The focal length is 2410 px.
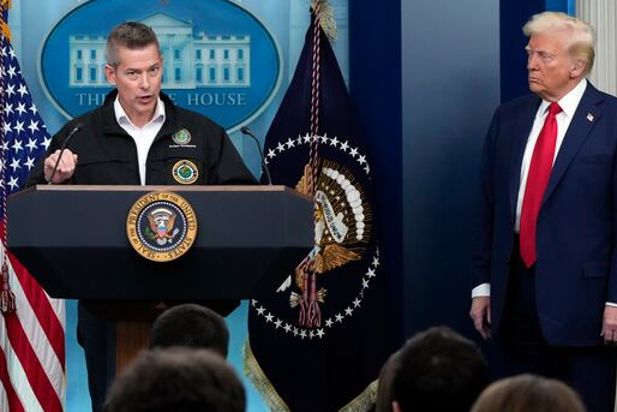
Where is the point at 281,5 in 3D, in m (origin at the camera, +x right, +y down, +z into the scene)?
(-0.11, -0.83, 10.04)

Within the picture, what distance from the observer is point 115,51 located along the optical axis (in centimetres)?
709

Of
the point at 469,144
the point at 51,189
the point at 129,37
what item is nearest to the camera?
the point at 51,189

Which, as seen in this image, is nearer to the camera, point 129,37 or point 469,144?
point 129,37

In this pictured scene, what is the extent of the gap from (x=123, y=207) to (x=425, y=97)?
3.40 metres

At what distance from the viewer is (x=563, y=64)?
7.58 meters

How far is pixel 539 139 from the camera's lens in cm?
768

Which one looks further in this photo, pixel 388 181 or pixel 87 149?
pixel 388 181

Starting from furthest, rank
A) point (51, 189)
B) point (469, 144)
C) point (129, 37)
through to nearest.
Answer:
point (469, 144) → point (129, 37) → point (51, 189)

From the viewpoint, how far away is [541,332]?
7.48m

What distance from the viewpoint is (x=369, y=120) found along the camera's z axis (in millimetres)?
9764

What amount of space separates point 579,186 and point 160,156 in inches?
52.9

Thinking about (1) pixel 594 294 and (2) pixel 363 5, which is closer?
(1) pixel 594 294

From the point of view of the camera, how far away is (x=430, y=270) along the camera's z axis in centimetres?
932

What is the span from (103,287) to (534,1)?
3751 millimetres

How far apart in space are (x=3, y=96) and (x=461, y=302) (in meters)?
1.96

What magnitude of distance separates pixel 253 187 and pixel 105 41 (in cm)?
396

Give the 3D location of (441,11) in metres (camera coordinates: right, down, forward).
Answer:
(0.51, -0.74, 9.23)

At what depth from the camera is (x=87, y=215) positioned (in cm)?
597

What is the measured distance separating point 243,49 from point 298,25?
26 cm

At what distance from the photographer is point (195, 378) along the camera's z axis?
3.35m

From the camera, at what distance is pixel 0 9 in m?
9.40

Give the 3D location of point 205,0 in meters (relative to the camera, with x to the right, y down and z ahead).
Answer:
(-0.42, -0.85, 9.93)
